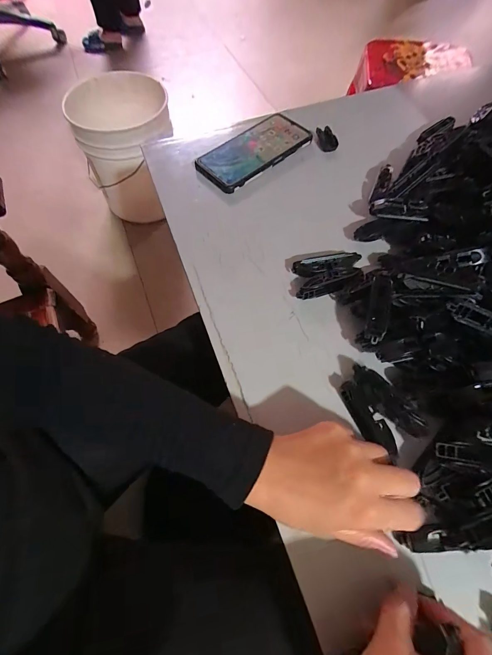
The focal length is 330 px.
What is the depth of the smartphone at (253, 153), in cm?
46.9
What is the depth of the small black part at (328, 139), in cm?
48.5
